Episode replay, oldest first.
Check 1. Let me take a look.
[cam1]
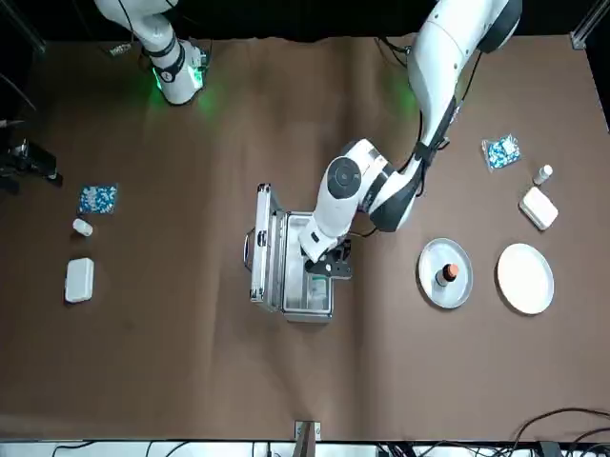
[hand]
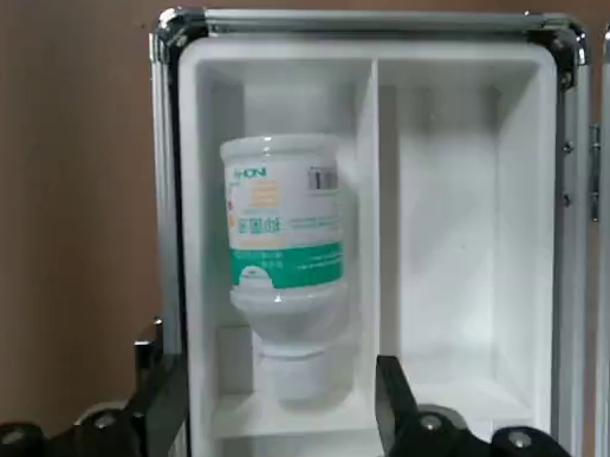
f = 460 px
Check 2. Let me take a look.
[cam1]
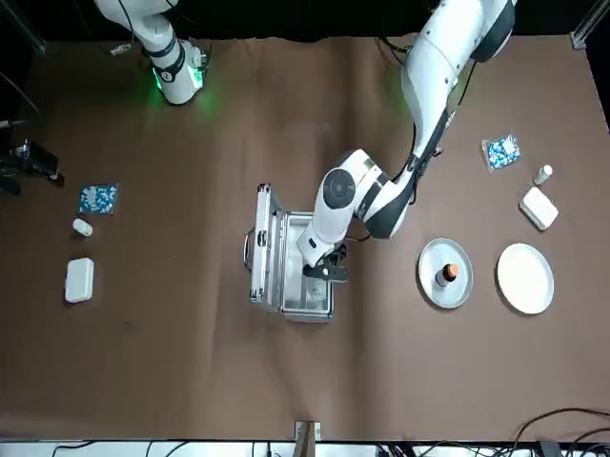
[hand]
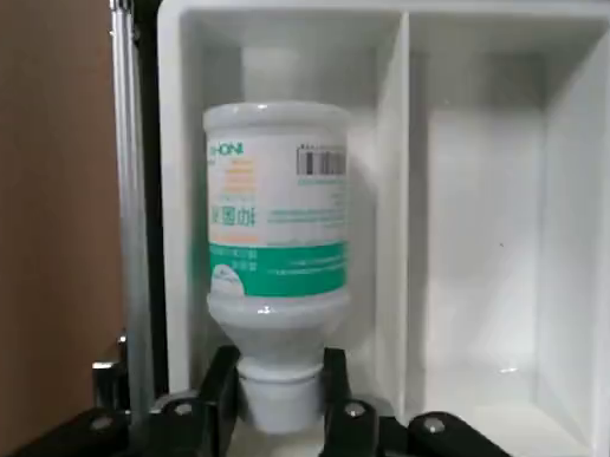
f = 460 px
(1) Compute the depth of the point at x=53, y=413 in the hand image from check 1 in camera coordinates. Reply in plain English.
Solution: Maybe 28.1 cm.
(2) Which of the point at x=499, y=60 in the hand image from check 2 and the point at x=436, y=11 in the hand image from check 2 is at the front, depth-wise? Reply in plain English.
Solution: The point at x=436, y=11 in the hand image from check 2, by the look of it.
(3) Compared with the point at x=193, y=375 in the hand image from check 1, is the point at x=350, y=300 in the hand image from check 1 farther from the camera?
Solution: yes
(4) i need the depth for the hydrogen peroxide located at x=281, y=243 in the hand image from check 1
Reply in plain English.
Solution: The hydrogen peroxide located at x=281, y=243 in the hand image from check 1 sits about 16.0 cm away.
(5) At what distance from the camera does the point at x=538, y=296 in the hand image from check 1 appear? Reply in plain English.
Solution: 18.2 cm, roughly.
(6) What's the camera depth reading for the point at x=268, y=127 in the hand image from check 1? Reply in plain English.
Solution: Depth: 19.4 cm.
